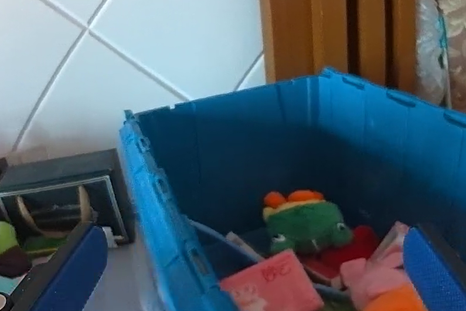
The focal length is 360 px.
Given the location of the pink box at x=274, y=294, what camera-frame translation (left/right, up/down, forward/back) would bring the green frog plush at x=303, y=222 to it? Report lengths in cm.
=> left: 5.2, down: 5.0, back: 14.1
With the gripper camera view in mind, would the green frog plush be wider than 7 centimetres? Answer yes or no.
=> Yes.
